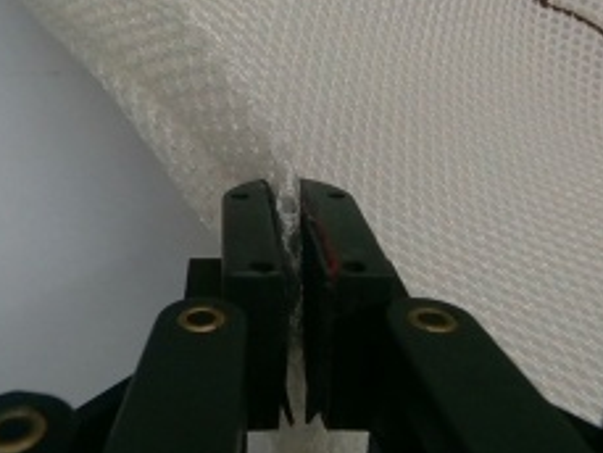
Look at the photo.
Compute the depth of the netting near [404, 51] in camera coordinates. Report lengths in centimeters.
approximately 18.7 centimeters
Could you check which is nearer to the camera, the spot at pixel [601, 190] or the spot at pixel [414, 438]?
the spot at pixel [414, 438]
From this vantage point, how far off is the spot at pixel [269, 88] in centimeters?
approximately 16.2 centimeters
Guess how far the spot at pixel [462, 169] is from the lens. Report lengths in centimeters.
approximately 18.0 centimeters
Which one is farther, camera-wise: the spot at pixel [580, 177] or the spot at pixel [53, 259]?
the spot at pixel [580, 177]
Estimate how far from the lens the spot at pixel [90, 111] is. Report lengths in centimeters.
approximately 17.1 centimeters
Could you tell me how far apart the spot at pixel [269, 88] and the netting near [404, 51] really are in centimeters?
approximately 5.2 centimeters
